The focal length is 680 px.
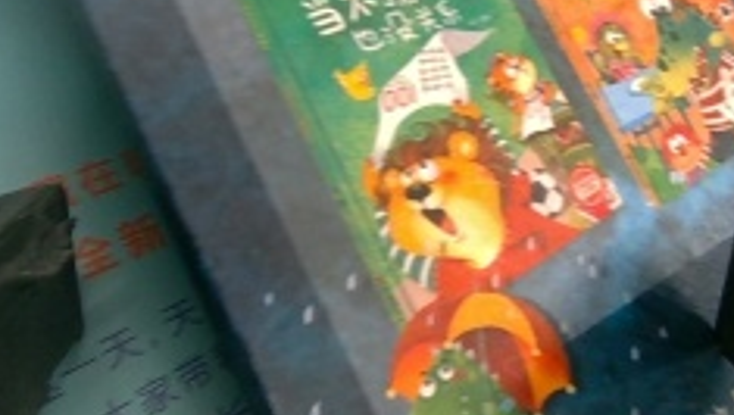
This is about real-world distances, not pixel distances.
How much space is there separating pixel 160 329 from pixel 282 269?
0.098 ft

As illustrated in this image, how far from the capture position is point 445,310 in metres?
0.085

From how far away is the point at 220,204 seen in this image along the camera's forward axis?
7.8cm

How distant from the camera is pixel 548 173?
0.096m

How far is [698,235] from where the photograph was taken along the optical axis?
103 mm

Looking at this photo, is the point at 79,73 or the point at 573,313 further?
the point at 79,73

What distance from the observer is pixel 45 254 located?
0.245 feet

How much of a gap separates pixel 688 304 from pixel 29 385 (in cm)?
8.7

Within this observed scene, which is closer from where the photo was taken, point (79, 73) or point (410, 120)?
point (410, 120)

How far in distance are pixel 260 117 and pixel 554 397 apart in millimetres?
51

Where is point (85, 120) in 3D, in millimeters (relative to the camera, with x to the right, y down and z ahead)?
(-47, -14, 109)

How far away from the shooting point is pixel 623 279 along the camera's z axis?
96mm

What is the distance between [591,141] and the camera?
100mm

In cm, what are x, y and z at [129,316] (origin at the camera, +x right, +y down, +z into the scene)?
(-3.4, 1.6, 9.7)

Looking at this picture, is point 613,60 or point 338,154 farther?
point 613,60

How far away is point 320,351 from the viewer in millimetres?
78

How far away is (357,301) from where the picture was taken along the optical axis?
81mm

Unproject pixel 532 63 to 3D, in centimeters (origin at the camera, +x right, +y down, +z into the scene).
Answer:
(2.4, -2.1, 10.0)

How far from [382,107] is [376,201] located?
13 millimetres

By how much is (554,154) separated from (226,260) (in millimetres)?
49

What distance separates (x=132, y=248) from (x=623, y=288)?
71 millimetres
